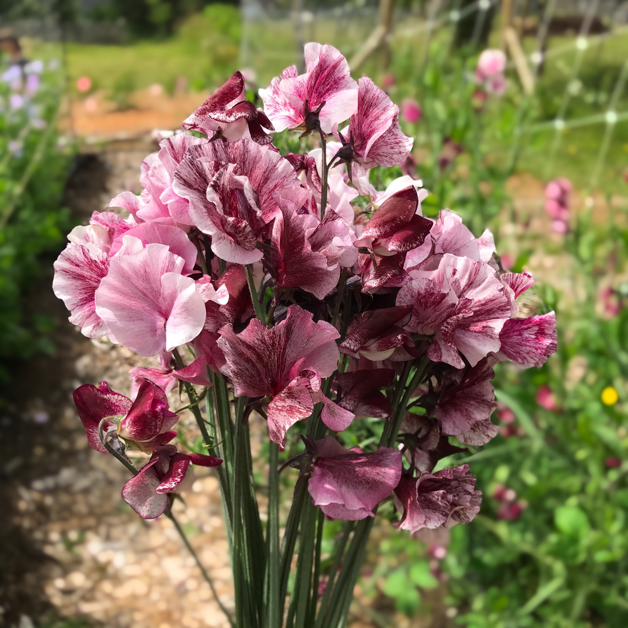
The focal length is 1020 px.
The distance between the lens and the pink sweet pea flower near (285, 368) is 0.371 m.
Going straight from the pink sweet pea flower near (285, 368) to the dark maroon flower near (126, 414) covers 0.063 m.
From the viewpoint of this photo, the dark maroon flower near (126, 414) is 0.380 m away.
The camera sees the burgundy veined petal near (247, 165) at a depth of 0.371 m.
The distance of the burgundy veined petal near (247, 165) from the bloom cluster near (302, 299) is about 0.060 m.
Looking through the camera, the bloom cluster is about 0.400 m away.
